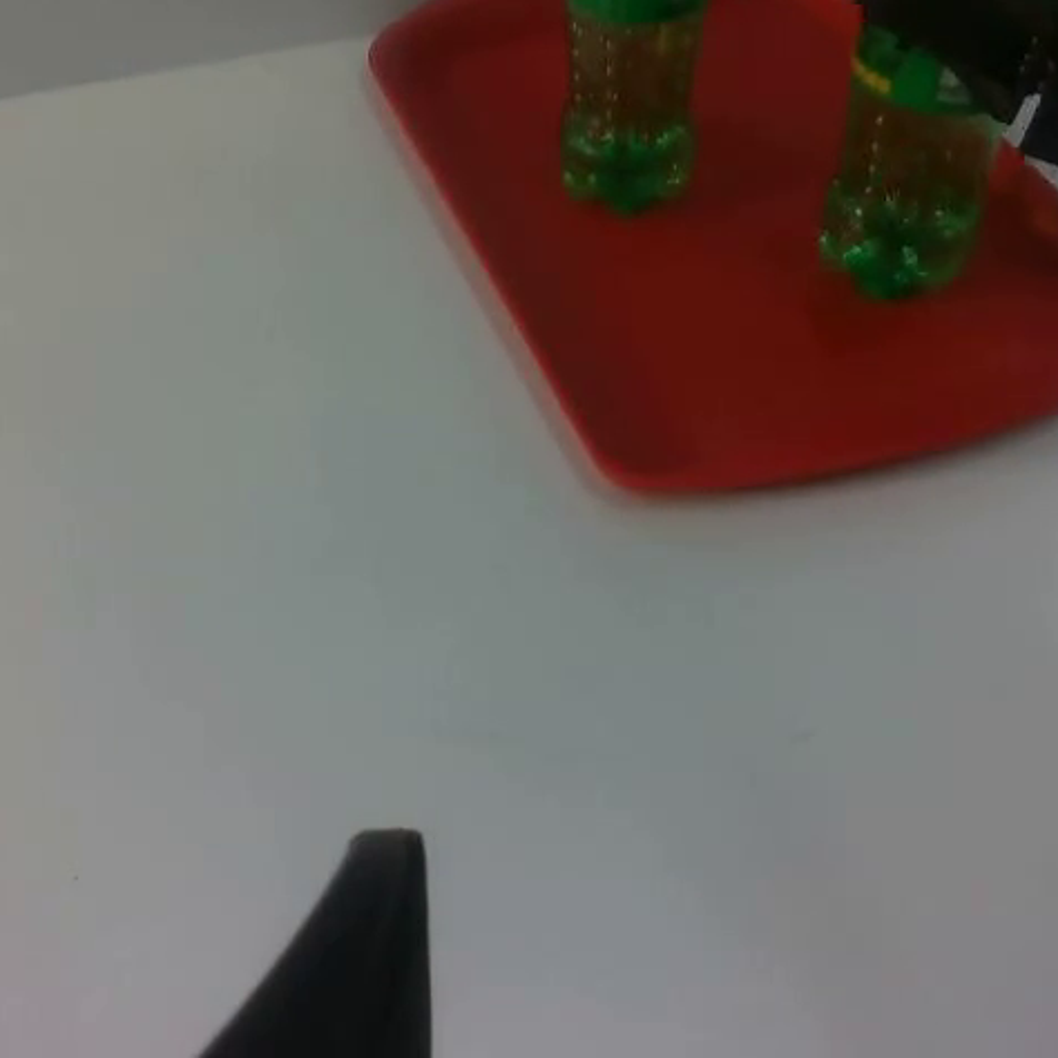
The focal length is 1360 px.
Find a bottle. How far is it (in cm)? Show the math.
Location: (628, 141)
Opposite edges: (571, 96), (689, 100)
Span in the image = √((689 - 571)² + (100 - 96)²) = 118 px
Actual span ≈ 5.1 cm
Depth = focal length · actual span / span in the image = 1360 · 5.1 / 118 = 58.8 cm
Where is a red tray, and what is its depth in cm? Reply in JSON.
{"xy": [708, 360], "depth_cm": 56.5}
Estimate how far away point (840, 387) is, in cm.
55.4
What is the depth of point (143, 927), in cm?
41.4
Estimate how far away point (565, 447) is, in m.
0.540
